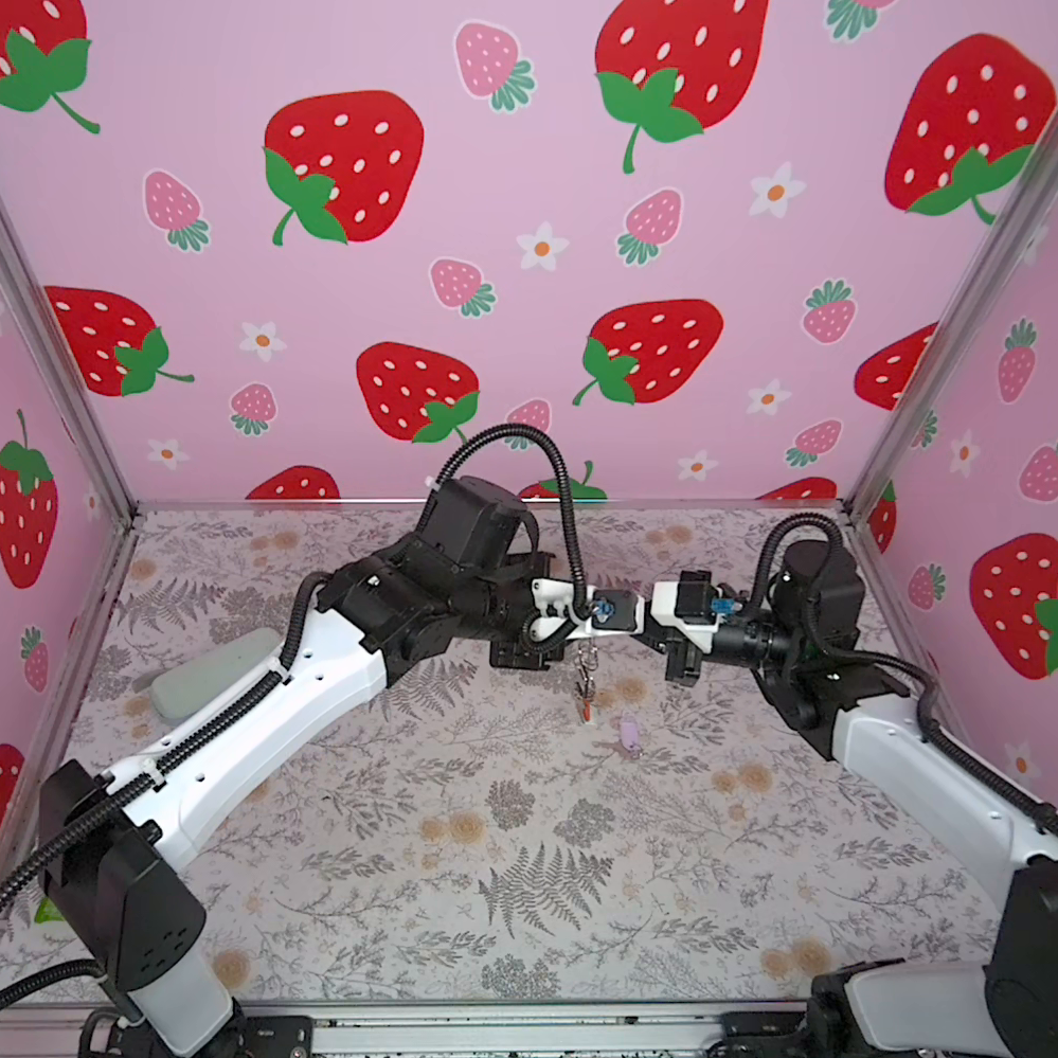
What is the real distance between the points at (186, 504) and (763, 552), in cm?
94.2
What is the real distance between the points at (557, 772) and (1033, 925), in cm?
55.3
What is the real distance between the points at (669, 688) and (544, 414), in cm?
43.6
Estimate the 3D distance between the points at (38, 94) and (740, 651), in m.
0.916
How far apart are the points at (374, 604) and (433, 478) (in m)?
0.109
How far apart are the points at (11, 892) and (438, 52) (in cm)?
84.6
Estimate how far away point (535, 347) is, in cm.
107.3
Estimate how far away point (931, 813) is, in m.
0.531
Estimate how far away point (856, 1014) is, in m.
0.644
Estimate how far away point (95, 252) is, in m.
0.963
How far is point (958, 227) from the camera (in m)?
0.927
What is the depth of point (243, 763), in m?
0.471
